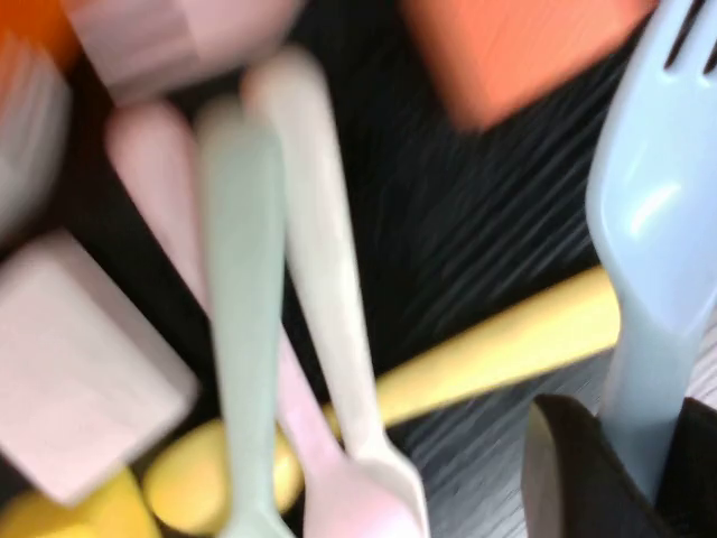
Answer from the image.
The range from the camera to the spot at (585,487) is 8.2 cm.
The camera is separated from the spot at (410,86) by 20.6 cm.
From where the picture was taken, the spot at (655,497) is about 11.0 cm away.
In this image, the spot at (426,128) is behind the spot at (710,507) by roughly 11.2 cm.
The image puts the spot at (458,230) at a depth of 21.6 cm.
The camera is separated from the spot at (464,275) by 21.8 cm.
